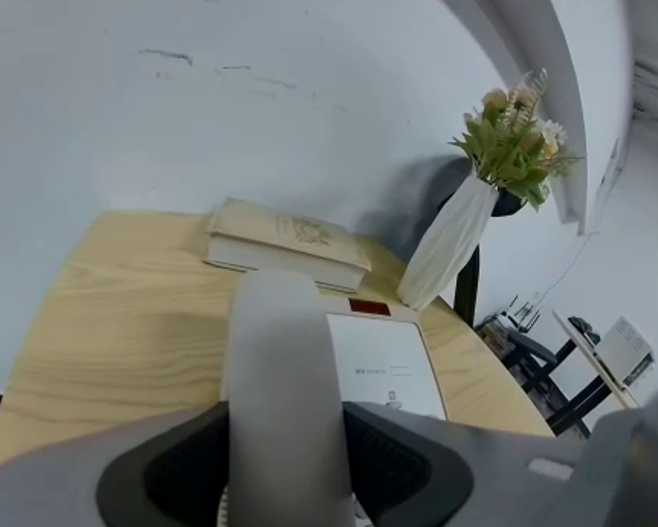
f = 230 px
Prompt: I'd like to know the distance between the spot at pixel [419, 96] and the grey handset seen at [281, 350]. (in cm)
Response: Around 60.1cm.

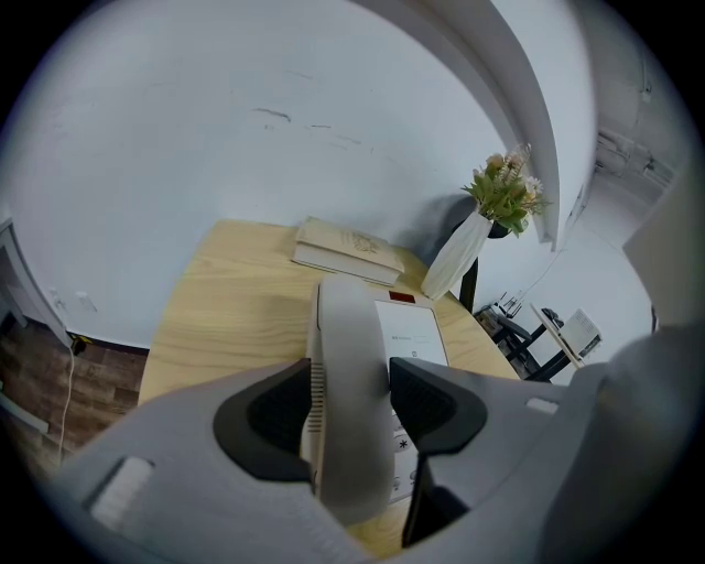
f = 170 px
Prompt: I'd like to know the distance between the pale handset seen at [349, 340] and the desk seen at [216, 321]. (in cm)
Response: Around 18.4cm.

